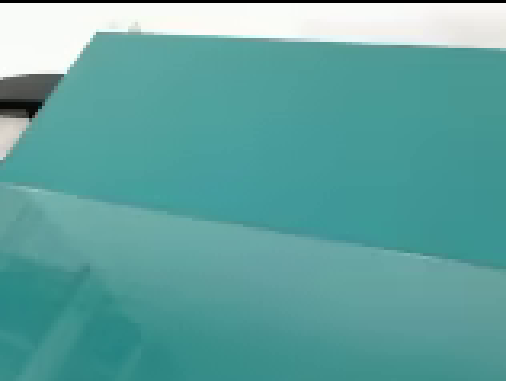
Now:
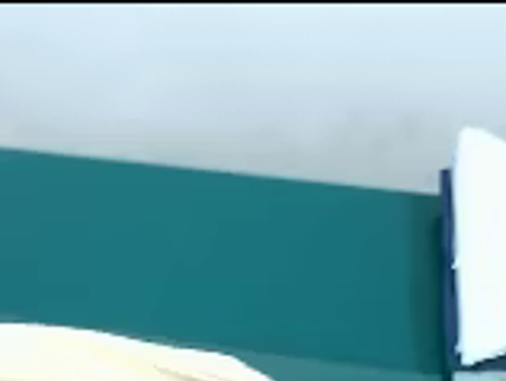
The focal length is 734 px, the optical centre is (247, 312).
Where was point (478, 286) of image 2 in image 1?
out of view
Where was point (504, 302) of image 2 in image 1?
out of view
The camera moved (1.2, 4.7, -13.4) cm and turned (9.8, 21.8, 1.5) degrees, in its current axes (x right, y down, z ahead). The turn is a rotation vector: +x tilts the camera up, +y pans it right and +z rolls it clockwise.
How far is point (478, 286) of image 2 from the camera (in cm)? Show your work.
Same point in image 1: out of view, so can't triangulate
Depth ≈ 79.4 cm
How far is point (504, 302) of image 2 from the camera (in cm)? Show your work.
Same point in image 1: out of view, so can't triangulate
Depth ≈ 76.7 cm
